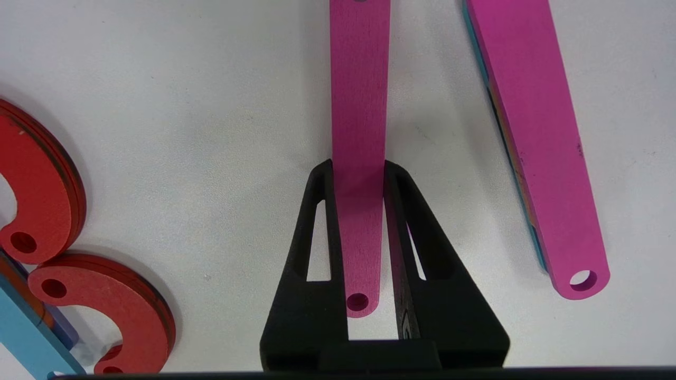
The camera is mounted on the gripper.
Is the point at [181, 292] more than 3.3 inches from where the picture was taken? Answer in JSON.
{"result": true}
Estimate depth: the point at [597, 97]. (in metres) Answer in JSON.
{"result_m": 0.112}
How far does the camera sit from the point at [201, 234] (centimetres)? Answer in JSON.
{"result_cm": 13.6}
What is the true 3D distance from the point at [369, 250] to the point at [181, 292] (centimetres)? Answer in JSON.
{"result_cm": 8.6}
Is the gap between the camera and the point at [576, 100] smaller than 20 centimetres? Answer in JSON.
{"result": true}
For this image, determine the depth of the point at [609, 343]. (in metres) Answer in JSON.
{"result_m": 0.152}
